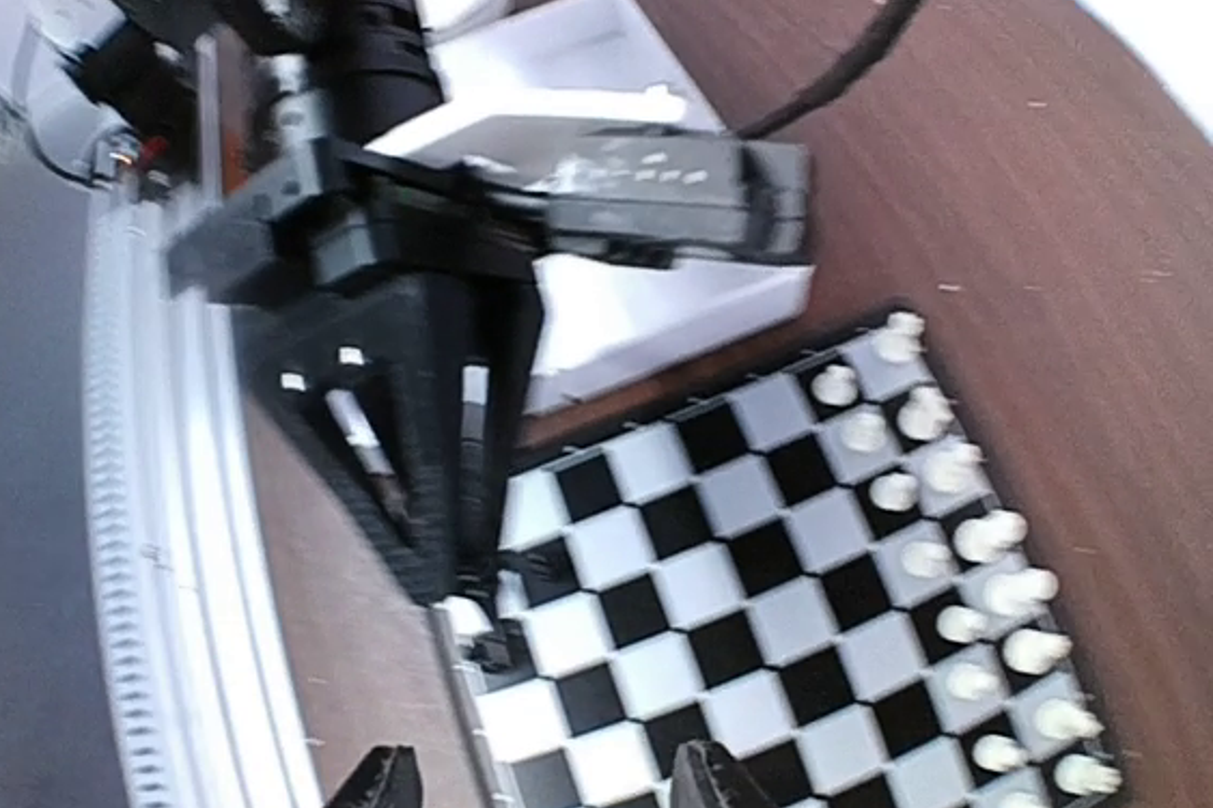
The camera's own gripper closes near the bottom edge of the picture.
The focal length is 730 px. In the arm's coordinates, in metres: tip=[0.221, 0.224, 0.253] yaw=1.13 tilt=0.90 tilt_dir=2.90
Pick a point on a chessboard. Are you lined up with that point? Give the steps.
Chessboard: at (778, 567)
Going straight down, the gripper lands at: (676, 741)
Offset right in the image ≈ 0.051 m
Offset up in the image ≈ 0.074 m
Image right, in the arm's axes = (cos(yaw), sin(yaw)) = (cos(1.13), sin(1.13)) = (0.427, 0.904)
Image up, in the arm's axes = (-sin(yaw), cos(yaw)) = (-0.904, 0.427)
Move = offset right × image right + offset up × image up = 0.051 × (0.427, 0.904) + 0.074 × (-0.904, 0.427) = (-0.045, 0.078) m
Target = tip + move = (0.221, 0.224) + (-0.045, 0.078) = (0.176, 0.302) m
Distance to move = √((-0.045)² + 0.078²) = 0.090 m
Lined up (within 0.02 m)? 0.090 ≥ 0.02, so no
